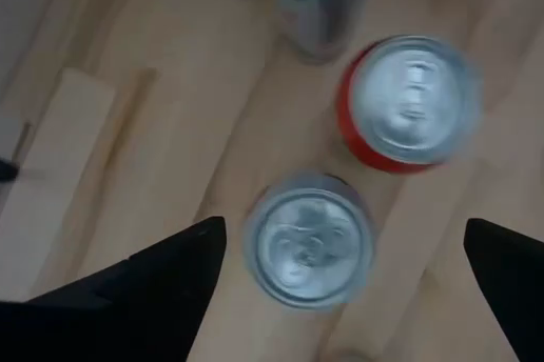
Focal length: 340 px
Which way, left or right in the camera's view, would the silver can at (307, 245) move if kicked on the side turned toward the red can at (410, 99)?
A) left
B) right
A) left
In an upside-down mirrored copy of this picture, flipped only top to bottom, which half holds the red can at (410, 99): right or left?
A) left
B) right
B) right
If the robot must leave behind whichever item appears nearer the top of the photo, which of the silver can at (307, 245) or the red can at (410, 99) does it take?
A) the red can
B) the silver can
B) the silver can
